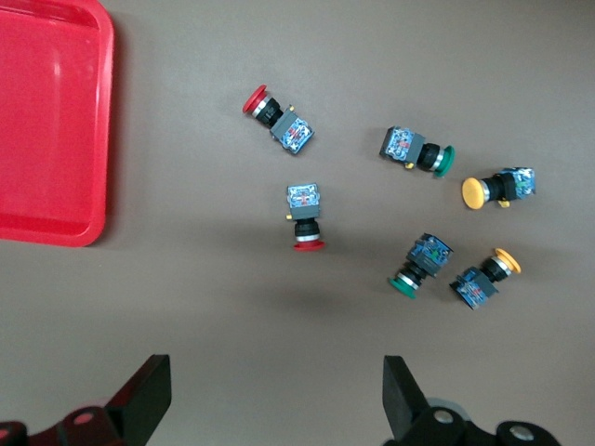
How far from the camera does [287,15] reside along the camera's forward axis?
39.7 centimetres

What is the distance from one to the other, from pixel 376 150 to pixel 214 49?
21.8 centimetres

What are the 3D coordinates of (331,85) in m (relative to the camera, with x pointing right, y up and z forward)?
(0.036, 0.163, 0.414)

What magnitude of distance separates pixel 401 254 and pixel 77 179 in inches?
15.65

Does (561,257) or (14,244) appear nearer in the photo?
(14,244)

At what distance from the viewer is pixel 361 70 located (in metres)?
0.413

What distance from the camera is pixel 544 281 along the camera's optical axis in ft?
1.561

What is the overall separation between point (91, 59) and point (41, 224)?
19.3 centimetres

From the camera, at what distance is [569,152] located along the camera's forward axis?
44.6cm

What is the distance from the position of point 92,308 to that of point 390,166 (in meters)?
0.405

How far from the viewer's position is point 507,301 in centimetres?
47.8

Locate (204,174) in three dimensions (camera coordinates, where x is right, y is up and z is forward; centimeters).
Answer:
(-11.2, 6.2, 42.3)

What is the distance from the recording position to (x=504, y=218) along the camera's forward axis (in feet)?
1.498

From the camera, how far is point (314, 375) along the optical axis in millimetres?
479

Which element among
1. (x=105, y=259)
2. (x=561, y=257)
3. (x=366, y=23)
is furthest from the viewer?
(x=561, y=257)

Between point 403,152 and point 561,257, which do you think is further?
point 561,257

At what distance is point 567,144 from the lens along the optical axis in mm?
444

